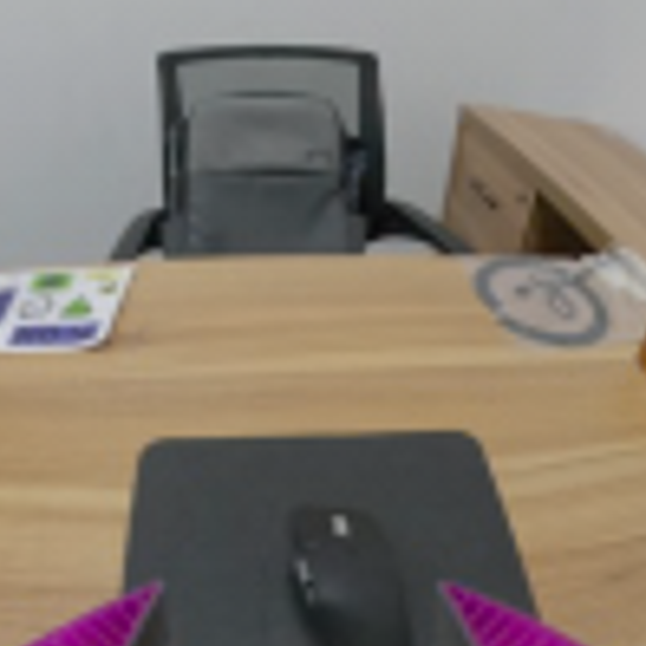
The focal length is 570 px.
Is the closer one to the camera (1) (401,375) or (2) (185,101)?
(1) (401,375)

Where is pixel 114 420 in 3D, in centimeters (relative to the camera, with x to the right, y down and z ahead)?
(-16.1, 7.3, 41.6)

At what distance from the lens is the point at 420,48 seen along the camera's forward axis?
152.5 centimetres

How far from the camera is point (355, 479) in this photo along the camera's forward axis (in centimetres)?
38.7

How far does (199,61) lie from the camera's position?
38.48 inches

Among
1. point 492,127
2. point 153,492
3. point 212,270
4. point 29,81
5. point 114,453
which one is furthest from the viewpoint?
point 29,81

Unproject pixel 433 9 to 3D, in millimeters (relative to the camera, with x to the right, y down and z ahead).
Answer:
(322, -915, 1454)

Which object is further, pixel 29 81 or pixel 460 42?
pixel 460 42

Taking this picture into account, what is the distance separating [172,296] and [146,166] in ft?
3.99

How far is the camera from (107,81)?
1.45 meters

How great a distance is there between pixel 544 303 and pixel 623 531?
0.29 metres

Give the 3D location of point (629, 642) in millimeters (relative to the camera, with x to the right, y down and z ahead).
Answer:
(205, 203, 291)

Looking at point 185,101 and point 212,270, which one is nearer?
point 212,270

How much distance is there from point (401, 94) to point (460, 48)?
0.765 ft

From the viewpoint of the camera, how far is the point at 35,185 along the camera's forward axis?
1.58 m

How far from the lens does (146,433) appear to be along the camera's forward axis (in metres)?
0.41

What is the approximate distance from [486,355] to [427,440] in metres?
0.14

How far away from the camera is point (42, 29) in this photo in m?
1.31

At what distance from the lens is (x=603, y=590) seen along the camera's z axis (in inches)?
12.78

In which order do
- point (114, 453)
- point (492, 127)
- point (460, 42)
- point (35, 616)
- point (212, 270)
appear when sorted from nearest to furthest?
point (35, 616) → point (114, 453) → point (212, 270) → point (492, 127) → point (460, 42)

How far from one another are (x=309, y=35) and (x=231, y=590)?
1512 mm

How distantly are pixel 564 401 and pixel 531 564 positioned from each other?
0.587 feet

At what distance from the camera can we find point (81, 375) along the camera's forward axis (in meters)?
0.45
